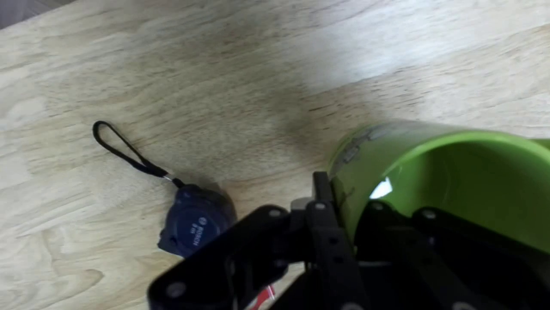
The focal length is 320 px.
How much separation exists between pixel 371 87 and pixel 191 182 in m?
0.183

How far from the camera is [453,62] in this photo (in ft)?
0.846

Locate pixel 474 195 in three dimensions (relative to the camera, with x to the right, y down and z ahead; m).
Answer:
(0.106, 0.021, 0.169)

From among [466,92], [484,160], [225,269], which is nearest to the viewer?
[225,269]

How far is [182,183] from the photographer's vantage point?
28.2 centimetres

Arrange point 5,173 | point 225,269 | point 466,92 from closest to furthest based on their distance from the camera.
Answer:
point 225,269, point 466,92, point 5,173

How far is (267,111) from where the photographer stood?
0.917 ft

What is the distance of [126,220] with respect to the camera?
1.018ft

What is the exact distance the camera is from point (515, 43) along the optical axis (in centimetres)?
25.1

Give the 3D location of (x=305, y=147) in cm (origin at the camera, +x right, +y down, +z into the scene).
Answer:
(2.6, -0.9, 28.1)

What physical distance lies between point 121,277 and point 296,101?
9.82 inches

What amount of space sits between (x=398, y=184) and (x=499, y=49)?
0.156m

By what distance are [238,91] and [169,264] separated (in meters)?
0.183

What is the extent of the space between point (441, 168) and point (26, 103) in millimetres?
359

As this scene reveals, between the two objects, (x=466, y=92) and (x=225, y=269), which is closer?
(x=225, y=269)

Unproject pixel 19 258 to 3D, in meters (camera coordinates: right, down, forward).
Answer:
(-0.268, 0.107, 0.329)

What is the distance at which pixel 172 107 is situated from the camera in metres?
0.288

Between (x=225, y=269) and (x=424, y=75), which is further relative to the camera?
(x=424, y=75)

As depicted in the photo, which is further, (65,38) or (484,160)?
(65,38)

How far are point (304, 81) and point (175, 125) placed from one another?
0.407 feet

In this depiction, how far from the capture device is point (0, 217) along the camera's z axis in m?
0.323

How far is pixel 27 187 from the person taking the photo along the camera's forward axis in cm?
31.5

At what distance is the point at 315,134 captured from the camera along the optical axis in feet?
0.915
